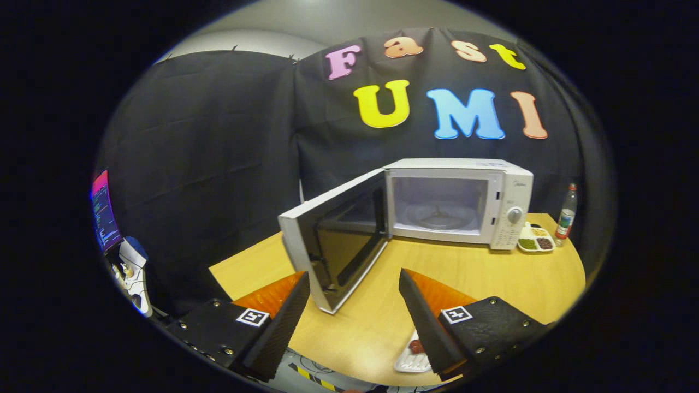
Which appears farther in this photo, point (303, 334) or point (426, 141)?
point (426, 141)

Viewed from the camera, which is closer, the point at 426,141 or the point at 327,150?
the point at 426,141

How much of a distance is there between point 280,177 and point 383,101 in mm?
797

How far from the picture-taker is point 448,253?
40.6cm

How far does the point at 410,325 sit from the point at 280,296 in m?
0.257

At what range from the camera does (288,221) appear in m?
0.204

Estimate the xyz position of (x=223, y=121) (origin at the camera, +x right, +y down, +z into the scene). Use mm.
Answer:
(-711, -511, 667)

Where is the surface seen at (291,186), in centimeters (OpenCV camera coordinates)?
(-41.6, -12.8, 112.1)

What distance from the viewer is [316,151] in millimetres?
1071

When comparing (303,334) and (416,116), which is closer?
(303,334)

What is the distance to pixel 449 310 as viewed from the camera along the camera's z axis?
67 millimetres

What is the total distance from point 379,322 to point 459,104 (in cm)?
96.3

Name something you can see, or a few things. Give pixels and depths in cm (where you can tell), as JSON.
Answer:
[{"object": "lit screen", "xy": [104, 210]}, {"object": "glass turntable", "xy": [440, 218]}, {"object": "round knob", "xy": [514, 215]}, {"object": "bottle", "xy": [567, 212]}, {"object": "table", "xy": [491, 278], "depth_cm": 26.9}, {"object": "microwave door", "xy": [332, 246], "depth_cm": 27.3}]

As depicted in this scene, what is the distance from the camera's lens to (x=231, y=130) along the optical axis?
2.389 ft

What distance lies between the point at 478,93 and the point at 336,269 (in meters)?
0.983

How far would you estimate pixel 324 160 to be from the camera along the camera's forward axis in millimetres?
1066

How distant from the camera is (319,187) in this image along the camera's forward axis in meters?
1.143

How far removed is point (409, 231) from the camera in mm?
505
